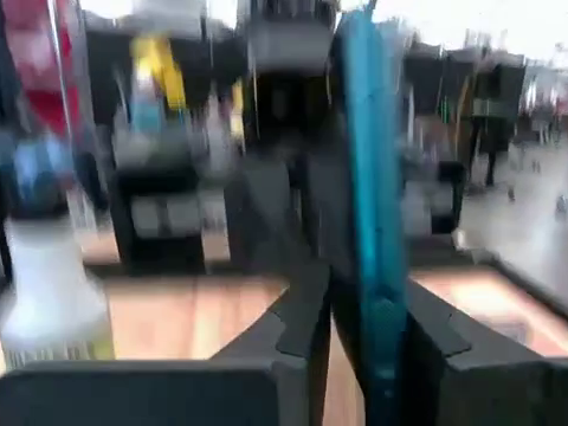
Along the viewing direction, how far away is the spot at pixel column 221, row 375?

1.4 inches.

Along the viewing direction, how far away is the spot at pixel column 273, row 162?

6.8 inches.

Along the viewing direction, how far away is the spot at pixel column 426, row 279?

22.3 inches.

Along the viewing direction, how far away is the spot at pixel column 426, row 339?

2.5 inches.

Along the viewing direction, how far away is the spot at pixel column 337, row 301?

3.6 inches.

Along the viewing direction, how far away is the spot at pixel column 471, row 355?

2.2 inches.

